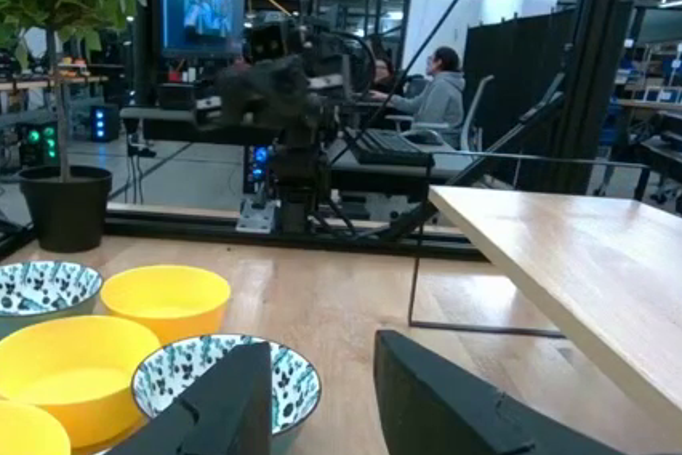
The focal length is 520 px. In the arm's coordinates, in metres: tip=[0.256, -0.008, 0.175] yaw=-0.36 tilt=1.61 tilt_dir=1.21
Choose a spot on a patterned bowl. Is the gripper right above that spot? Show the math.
Patterned bowl: pixel (295, 388)
Going straight down, the gripper lands: below the image
Error right in the image ≈ 0.016 m
Error up in the image ≈ 0.208 m
Image right, in the arm's axes = (cos(yaw), sin(yaw)) = (cos(-0.36), sin(-0.36)) = (0.936, -0.352)
Image up, in the arm's axes = (-sin(yaw), cos(yaw)) = (0.352, 0.936)
Move = error right × image right + error up × image up = 0.016 × (0.936, -0.352) + 0.208 × (0.352, 0.936) = (0.088, 0.189) m
Target = tip + move = (0.256, -0.008) + (0.088, 0.189) = (0.344, 0.181) m
Distance to move = √(0.088² + 0.189²) = 0.208 m
Lined up (within 0.02 m)? 0.208 ≥ 0.02, so no
